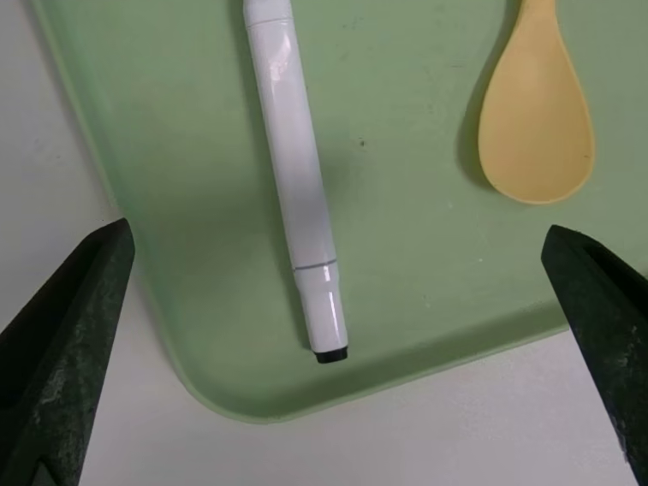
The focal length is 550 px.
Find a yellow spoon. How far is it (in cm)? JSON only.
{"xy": [537, 145], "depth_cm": 19.1}
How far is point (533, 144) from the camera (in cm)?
19.1
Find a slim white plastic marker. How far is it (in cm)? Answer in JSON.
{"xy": [270, 25], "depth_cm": 17.3}
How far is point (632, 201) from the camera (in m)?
0.204
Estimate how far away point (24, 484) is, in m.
0.070
